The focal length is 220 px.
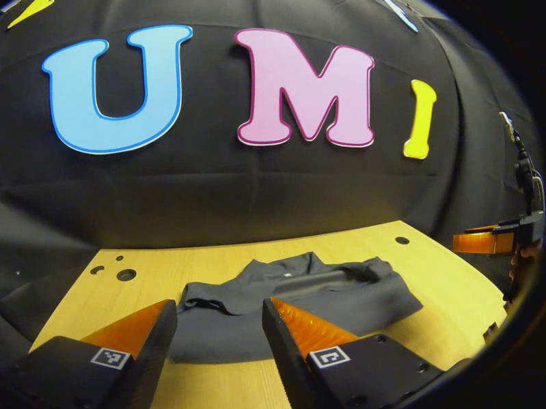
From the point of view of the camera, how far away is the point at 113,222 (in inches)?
17.38

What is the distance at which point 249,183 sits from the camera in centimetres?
49.8

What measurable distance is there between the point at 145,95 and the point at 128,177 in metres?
0.200

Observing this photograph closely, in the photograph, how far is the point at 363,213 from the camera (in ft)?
2.261

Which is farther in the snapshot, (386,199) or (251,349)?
(386,199)

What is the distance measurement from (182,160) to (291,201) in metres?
0.294

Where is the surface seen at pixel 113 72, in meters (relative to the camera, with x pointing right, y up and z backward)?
(-0.278, 0.296, -0.260)

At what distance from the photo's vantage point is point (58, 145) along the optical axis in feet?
0.892

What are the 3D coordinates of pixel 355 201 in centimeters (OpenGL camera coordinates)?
(25.5, 0.9, -64.1)

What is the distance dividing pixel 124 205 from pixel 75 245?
0.838 feet

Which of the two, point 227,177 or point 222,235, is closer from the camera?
point 227,177

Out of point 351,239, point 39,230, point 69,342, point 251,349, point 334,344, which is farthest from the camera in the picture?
point 351,239

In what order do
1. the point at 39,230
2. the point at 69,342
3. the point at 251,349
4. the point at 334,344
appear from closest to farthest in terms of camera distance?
the point at 69,342 → the point at 334,344 → the point at 251,349 → the point at 39,230

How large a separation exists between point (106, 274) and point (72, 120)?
42.9 cm

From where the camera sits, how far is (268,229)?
60.4 centimetres

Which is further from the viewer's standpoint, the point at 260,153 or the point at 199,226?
the point at 199,226

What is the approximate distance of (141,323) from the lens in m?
0.094

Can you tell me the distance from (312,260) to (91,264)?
60.2cm

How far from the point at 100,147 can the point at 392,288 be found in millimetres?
717

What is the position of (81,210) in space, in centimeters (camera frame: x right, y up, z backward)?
(-45.8, -1.7, -38.1)

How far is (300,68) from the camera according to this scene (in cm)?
38.3

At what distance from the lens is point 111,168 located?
14.12 inches

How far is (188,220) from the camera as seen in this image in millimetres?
508
